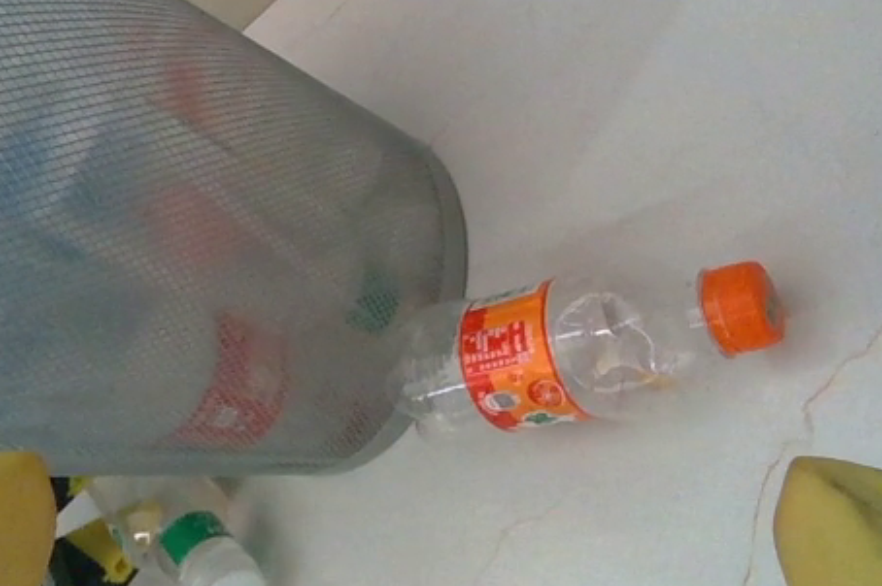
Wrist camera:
Compared with the bottle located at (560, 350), is the grey bin located at (164, 247) down or up in the picture?
up
In this image, should the gripper shift left or right to narrow the gap between itself and the grey bin located at (164, 247)?
left
To bring the bottle to the grey bin located at (164, 247), should the robot move it toward the left or the right side of the image?
left
